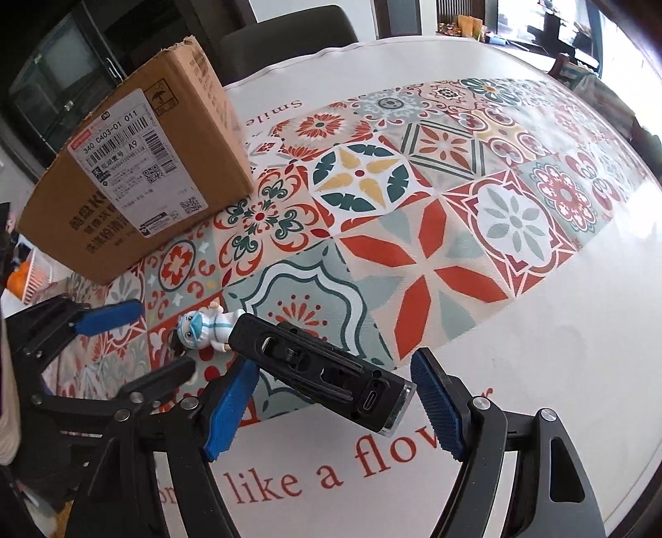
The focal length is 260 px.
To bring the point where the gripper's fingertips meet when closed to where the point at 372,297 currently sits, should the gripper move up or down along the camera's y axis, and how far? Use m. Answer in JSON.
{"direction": "up", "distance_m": 0.029}

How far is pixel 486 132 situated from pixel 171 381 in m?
0.349

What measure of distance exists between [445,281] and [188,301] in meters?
0.196

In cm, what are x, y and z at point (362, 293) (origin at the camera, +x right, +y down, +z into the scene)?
(1.8, 0.5, 16.3)

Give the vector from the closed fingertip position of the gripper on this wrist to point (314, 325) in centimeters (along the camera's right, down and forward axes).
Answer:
(-1.4, -1.1, 3.1)

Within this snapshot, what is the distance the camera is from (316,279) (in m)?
0.172

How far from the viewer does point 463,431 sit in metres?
0.063

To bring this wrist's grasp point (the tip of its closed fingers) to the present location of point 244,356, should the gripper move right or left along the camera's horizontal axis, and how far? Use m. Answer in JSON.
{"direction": "left", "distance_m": 0.040}

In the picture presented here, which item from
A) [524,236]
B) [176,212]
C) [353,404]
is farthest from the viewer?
[176,212]

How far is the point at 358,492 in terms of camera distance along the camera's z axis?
0.378 ft

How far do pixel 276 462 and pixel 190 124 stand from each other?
233 millimetres

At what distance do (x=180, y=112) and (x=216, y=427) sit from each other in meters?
0.183

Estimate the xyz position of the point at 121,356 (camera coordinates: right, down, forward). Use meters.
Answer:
(-0.213, 0.071, 0.181)

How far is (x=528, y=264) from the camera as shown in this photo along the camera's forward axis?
0.147 meters

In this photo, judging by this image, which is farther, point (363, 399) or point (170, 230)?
point (170, 230)

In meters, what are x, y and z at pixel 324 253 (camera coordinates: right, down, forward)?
(-0.007, -0.022, 0.178)

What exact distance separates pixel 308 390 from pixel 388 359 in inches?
2.51

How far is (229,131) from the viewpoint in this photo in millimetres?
176

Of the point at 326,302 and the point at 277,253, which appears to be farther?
the point at 277,253

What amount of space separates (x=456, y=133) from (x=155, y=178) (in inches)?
11.16

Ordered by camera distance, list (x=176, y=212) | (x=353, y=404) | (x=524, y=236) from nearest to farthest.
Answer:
1. (x=353, y=404)
2. (x=524, y=236)
3. (x=176, y=212)

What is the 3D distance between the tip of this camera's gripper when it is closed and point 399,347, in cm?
4.1

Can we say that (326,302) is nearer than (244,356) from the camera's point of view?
No

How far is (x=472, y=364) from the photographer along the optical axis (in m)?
0.133

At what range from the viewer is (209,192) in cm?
18.9

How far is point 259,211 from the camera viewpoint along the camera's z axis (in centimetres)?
20.7

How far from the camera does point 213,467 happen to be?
0.132m
